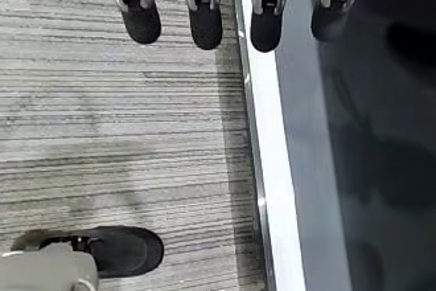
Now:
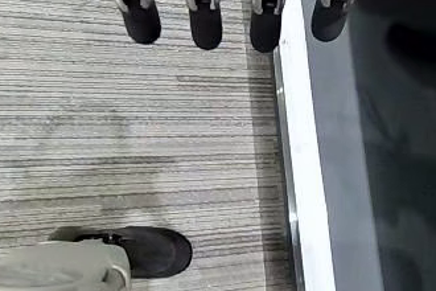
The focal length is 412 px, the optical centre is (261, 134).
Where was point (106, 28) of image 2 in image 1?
[68, 24]
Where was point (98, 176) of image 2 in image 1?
[64, 177]
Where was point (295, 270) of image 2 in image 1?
[265, 262]
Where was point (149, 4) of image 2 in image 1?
on the gripper
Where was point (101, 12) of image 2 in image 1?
[61, 7]
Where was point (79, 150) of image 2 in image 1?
[44, 151]
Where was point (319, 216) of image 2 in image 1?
[288, 209]
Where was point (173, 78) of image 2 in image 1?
[140, 74]
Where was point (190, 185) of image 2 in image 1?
[160, 183]
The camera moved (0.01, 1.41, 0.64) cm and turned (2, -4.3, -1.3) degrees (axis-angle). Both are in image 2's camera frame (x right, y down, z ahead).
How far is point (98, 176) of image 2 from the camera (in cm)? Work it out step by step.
Match in image 1: (64, 177)
Lens distortion: small
With the camera's turn undone = (64, 177) rotated by (-2, 4.3, 1.3) degrees = (99, 186)
Disparity in y = 186 − 176 = 10 px
Pixels from centre = 186 − 134 = 52 px
Depth = (focal length × move down − pixels from centre × move ahead) / disparity = (412 × 1.41 − 52 × 0.64) / 10 = (580.92 − 33.28) / 10 = 547.64 / 10 = 54.8 cm
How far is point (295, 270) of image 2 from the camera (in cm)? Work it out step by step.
Match in image 1: (265, 262)
Lens distortion: small
With the camera's turn undone = (265, 262) rotated by (-2, 4.3, 1.3) degrees = (293, 279)
Disparity in y = 279 − 270 = 9 px, too small to triangulate
Depth ≈ 56.8 cm
